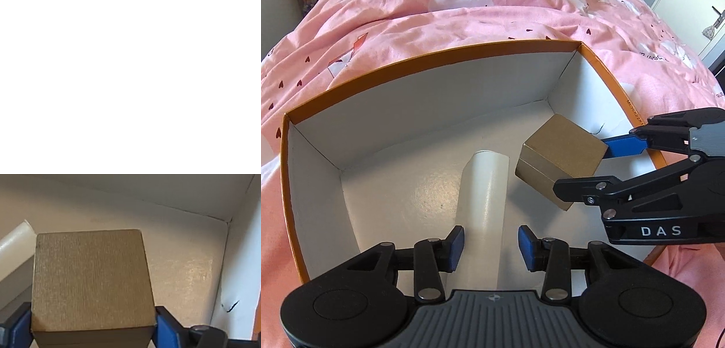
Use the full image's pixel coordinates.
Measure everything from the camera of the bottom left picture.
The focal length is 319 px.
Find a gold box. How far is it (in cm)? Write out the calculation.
Pixel: (92, 277)
Edges: (31, 296), (153, 291)
Apparent span = √((153 − 31)² + (296 − 291)²) = 122 px
True span ≈ 4.8 cm
Distance from the camera = focal length × true span / apparent span = 319 × 4.8 / 122 = 12.6 cm
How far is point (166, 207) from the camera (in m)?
0.264
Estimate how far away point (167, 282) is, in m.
0.239
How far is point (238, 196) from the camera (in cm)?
21.7
